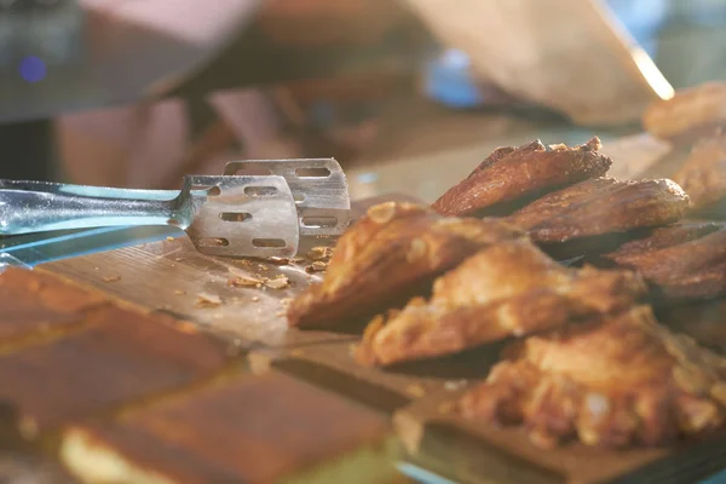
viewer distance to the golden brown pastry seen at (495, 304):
68.7 cm
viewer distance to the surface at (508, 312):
68.0 cm
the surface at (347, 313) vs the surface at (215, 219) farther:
the surface at (215, 219)
